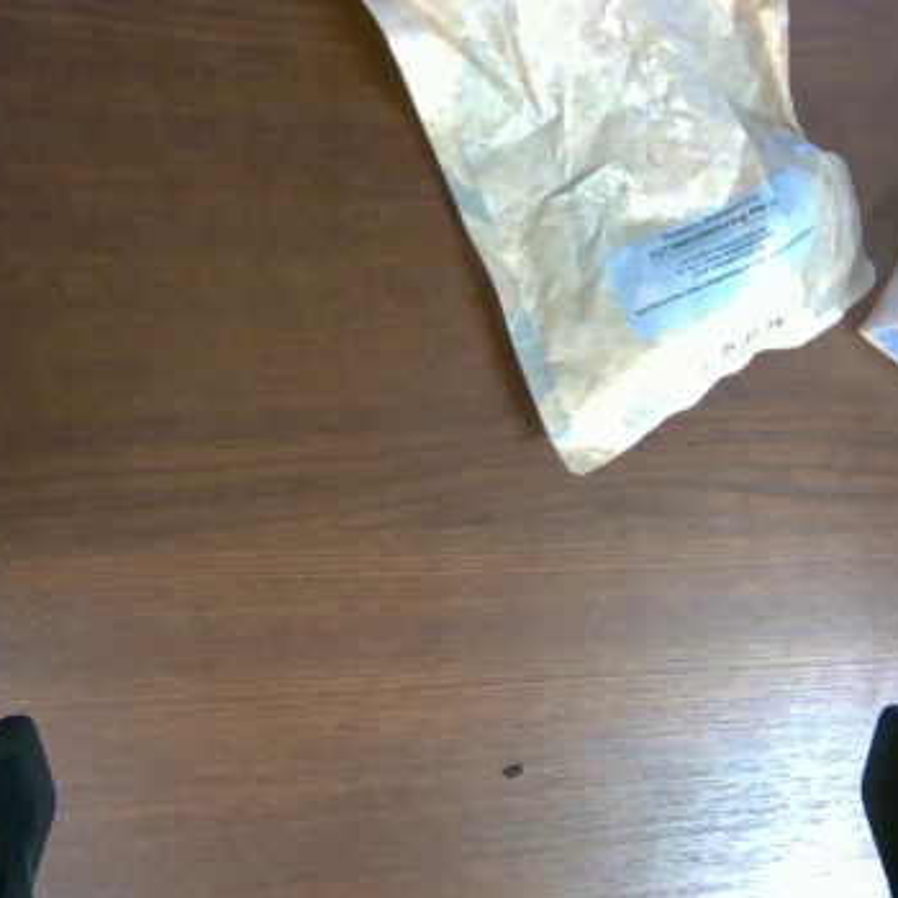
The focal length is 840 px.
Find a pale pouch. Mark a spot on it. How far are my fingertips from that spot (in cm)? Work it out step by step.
Where the fingertips would meet: at (456, 758), depth ≈ 9.5 cm
Pale pouch: at (658, 206), depth ≈ 28.4 cm
Ahead = object depth - fingertip depth = 28.4 - 9.5 = 18.9 cm
Right of the fingertips ≈ 6.7 cm
Down from the fingertips ≈ -12.1 cm
Straight-line distance = √(ahead² + right² + down²) = √(18.9² + 6.7² + (-12.1)²) = 23.4 cm
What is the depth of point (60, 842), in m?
0.296
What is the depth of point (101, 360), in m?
0.287
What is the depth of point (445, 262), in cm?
30.4
